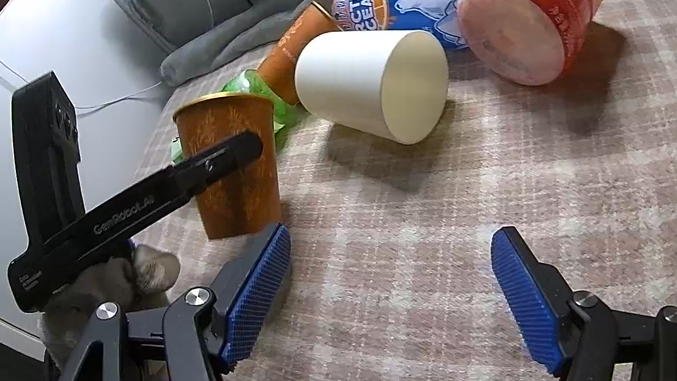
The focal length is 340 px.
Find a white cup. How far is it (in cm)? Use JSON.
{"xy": [383, 83], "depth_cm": 18.7}
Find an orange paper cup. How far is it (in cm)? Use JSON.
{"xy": [243, 202], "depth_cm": 18.4}
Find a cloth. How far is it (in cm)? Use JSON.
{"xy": [664, 173], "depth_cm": 14.4}
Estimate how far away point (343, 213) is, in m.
0.23
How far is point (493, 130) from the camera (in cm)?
21.5
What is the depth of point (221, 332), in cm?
6.4
